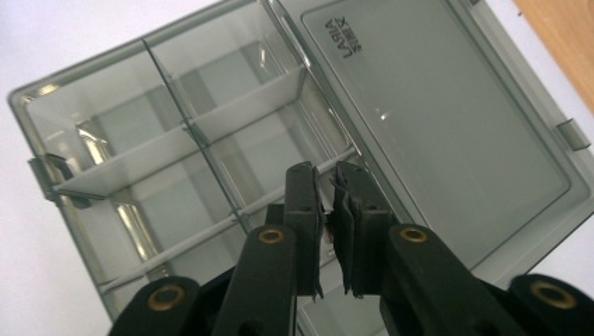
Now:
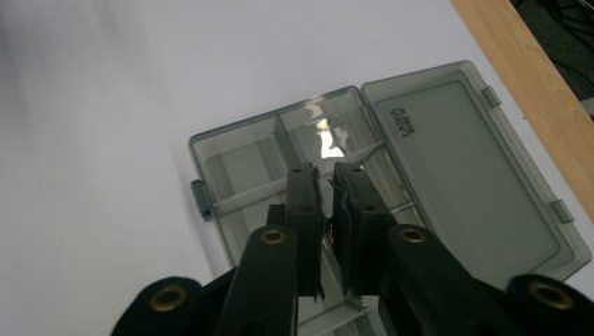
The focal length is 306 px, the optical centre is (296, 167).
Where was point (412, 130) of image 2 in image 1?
[358, 48]
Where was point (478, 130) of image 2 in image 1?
[454, 38]
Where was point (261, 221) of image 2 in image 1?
[160, 199]
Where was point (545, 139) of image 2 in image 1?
[550, 41]
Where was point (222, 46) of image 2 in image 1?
out of view
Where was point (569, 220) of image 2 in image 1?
[583, 146]
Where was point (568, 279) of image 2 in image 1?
[581, 222]
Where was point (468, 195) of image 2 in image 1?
[443, 128]
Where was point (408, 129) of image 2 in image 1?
[351, 46]
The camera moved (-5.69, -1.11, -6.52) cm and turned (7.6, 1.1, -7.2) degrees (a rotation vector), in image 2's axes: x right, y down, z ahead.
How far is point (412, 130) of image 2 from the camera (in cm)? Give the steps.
In image 1: (358, 48)
Lens distortion: small
Without the rotation = (358, 48) rotated by (-7.6, -1.1, 7.2) degrees = (361, 101)
Parallax in x = 361 − 412 = -51 px
Pixels from centre = 361 − 296 = 65 px
Depth = (focal length × move right − pixels from centre × move ahead) ÷ parallax = (306 × (-5.69) − 65 × (-6.52)) ÷ (-51) = (-1741.14 − (-423.8)) ÷ (-51) = -1317.34 ÷ (-51) = 25.8 cm
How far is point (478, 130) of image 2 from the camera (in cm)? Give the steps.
In image 1: (454, 38)
Lens distortion: small
Without the rotation = (454, 38) rotated by (-7.6, -1.1, 7.2) degrees = (452, 103)
Parallax in y = 103 − 130 = -27 px
Pixels from centre = 103 − 167 = -64 px
Depth = (focal length × move down − pixels from centre × move ahead) ÷ parallax = (306 × (-1.11) − (-64) × (-6.52)) ÷ (-27) = (-339.66 − 417.28) ÷ (-27) = -756.94 ÷ (-27) = 28.0 cm
